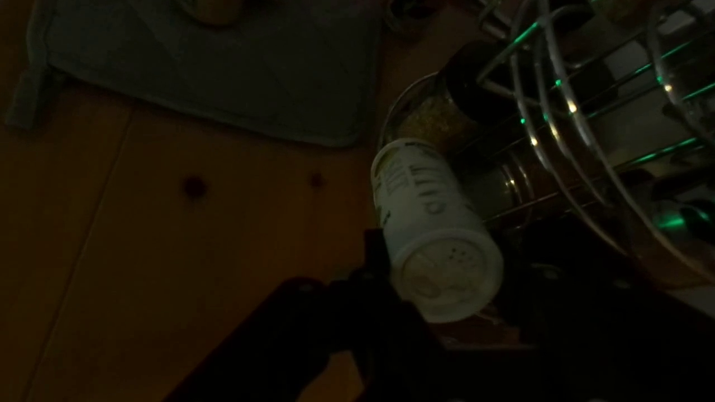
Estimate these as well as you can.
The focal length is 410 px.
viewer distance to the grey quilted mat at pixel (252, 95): 27 centimetres
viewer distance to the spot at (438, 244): 14 centimetres
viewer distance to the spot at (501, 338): 30 centimetres
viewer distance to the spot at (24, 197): 21 centimetres
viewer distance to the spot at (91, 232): 22 centimetres
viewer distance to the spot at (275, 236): 25 centimetres
